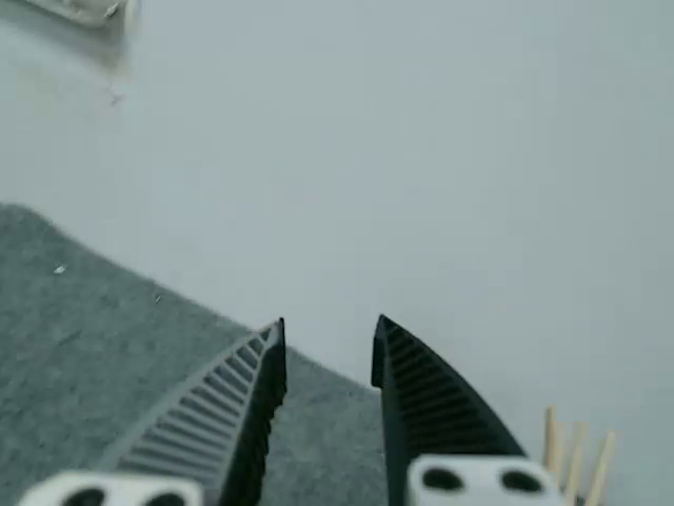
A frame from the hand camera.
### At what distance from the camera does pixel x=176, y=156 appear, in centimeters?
Somewhere near 43.0 cm.

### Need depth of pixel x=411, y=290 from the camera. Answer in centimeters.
Close to 42.5 cm.

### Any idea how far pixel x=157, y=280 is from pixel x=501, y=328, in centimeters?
I'd say 29.5 cm.

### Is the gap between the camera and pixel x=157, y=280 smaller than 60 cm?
Yes

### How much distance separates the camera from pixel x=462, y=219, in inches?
The depth is 15.1 in.

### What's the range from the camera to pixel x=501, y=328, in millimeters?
Depth: 414 mm.

